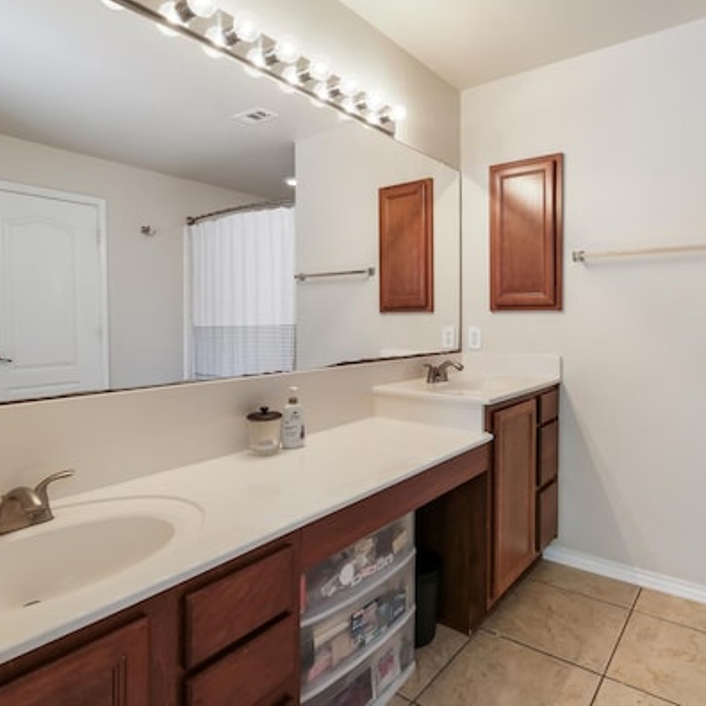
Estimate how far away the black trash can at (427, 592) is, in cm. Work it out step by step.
Edge pixels: (428, 549), (425, 646)
Physical span ≈ 35.0 cm
Span in the image = √((428 - 425)² + (646 - 549)²) = 97 px
Focal length ≈ 480 px
Depth = focal length · physical span / span in the image = 480 · 35.0 / 97 = 173.2 cm
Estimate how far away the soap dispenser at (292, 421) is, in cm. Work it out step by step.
Edge pixels: (293, 385), (293, 448)
Physical span ≈ 20.5 cm
Span in the image = 448 - 385 = 63 px
Depth = focal length · physical span / span in the image = 480 · 20.5 / 63 = 156.2 cm
